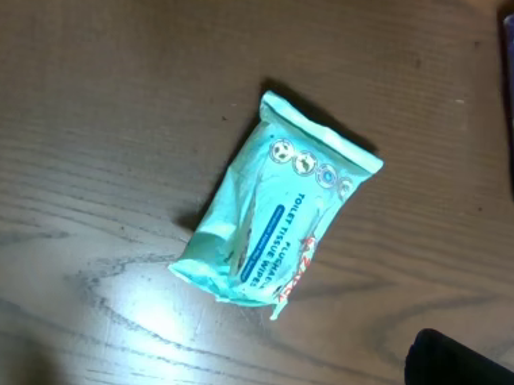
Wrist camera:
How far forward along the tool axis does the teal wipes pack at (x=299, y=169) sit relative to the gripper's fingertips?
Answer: 6.2 inches
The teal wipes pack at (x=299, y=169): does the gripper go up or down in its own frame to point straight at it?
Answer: down
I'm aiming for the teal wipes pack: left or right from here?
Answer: right
